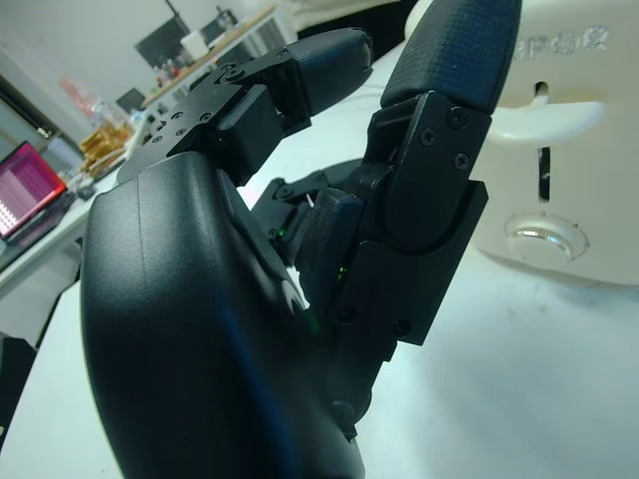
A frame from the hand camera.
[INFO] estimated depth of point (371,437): 6.4 inches
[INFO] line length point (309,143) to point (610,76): 15.1 inches
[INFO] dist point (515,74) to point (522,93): 0.3 inches
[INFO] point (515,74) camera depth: 4.0 inches
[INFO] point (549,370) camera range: 5.6 inches
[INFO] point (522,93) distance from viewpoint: 4.1 inches
